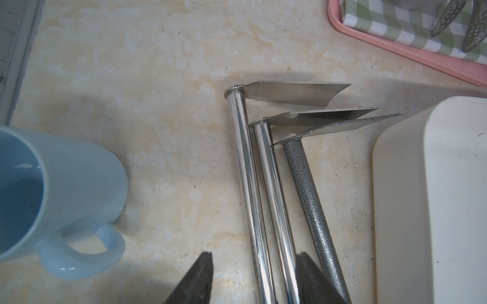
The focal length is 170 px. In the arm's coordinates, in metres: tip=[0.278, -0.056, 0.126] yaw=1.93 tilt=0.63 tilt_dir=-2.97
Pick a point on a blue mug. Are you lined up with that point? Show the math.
Blue mug: at (65, 197)
Spot straight below the gripper: (234, 215)
Error right in the picture ≈ -0.129 m
Error up in the picture ≈ 0.028 m
Picture right, in the arm's axes = (cos(yaw), sin(yaw)) = (cos(1.93), sin(1.93)) = (-0.352, 0.936)
Picture up, in the arm's axes = (-sin(yaw), cos(yaw)) = (-0.936, -0.352)
Move = error right · picture right + error up · picture up = -0.129 · (-0.352, 0.936) + 0.028 · (-0.936, -0.352) = (0.019, -0.131) m
Goal = tip + move = (0.278, -0.056) + (0.019, -0.131) = (0.297, -0.187) m
Length of the move = √(0.019² + (-0.131)²) = 0.132 m
Lined up (within 0.02 m)? 0.132 ≥ 0.02, so no
